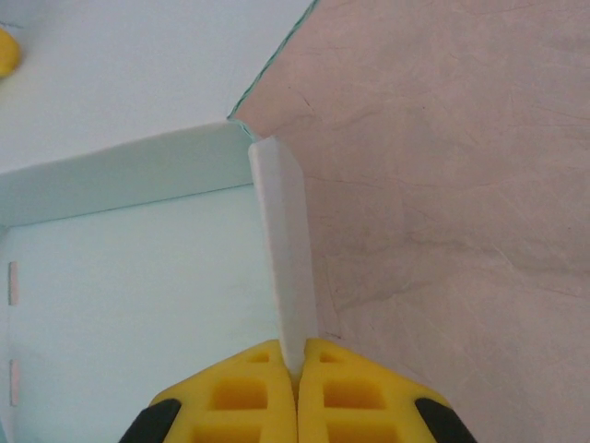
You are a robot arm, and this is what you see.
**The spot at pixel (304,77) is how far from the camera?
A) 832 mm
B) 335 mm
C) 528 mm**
B) 335 mm

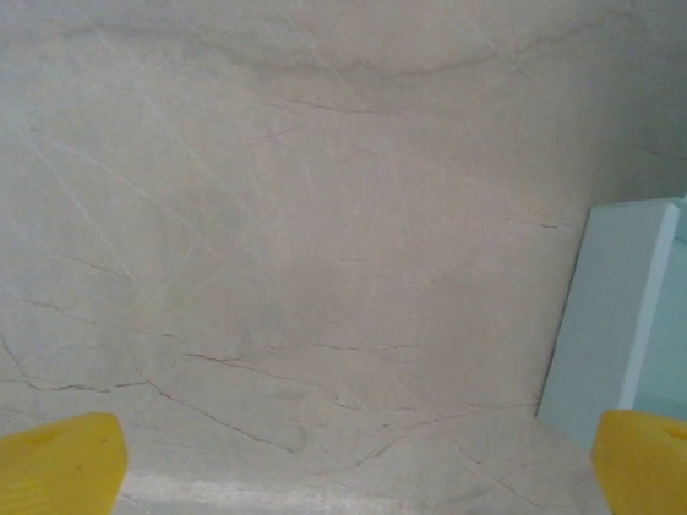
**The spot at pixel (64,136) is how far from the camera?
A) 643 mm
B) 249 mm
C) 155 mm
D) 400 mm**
C) 155 mm

